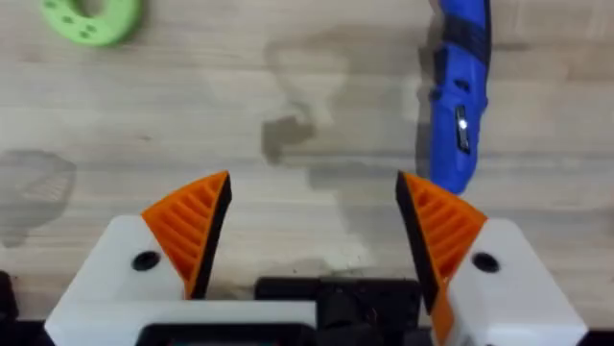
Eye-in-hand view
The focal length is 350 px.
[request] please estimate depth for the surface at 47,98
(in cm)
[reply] 36.5
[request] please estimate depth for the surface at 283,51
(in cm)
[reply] 35.7
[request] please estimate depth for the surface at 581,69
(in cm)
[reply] 36.7
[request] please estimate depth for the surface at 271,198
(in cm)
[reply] 40.0
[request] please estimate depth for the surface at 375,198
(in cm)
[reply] 40.2
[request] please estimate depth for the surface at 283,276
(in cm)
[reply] 42.9
